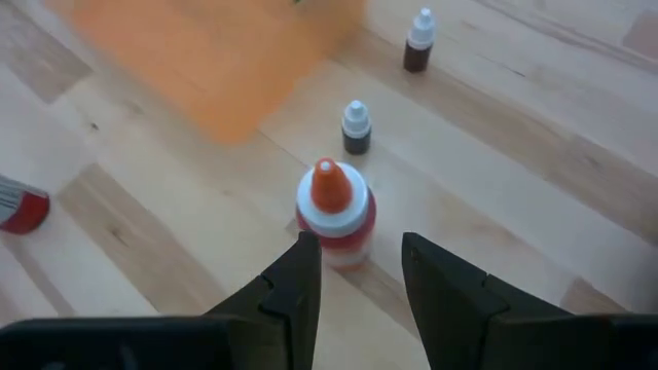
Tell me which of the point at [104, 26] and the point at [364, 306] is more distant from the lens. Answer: the point at [104, 26]
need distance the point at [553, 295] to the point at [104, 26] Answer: 412mm
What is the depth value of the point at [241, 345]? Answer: 38mm
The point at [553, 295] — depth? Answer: 194mm
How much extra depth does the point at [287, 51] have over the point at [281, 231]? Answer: 51mm
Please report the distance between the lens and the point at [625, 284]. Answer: 193mm
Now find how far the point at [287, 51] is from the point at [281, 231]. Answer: 149mm
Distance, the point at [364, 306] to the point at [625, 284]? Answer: 152mm
